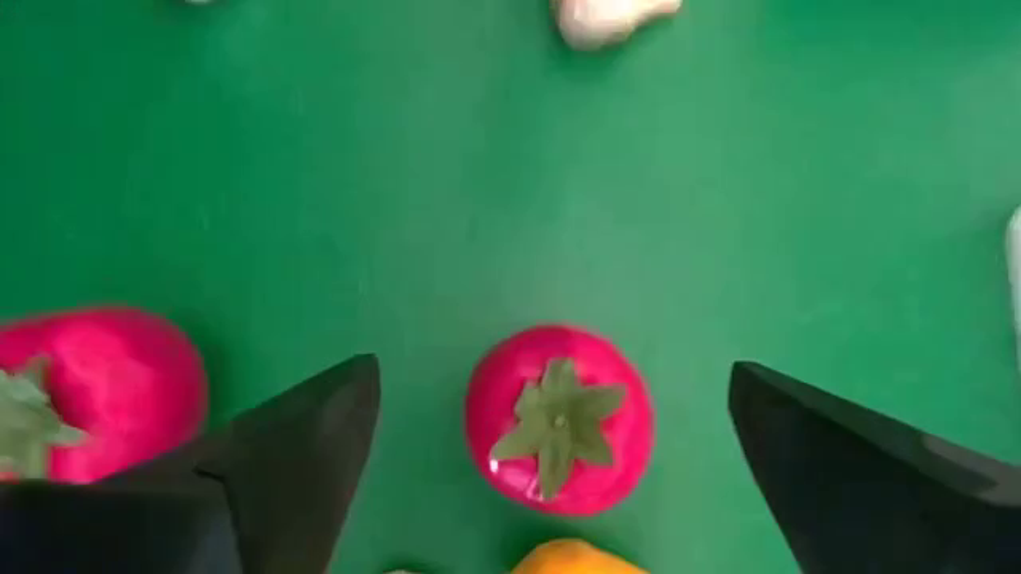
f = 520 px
(1) Judging by the image, how wide do you think the red tomato at x=512, y=367 is?
Solution: That'd be about 63 millimeters.
(2) check: width of the red fruit at x=559, y=429 < 150 millimeters? (Y/N)
Solution: Y
(3) How far does the camera sit from the red tomato at x=512, y=367?
Solution: The red tomato at x=512, y=367 sits about 171 millimeters away.
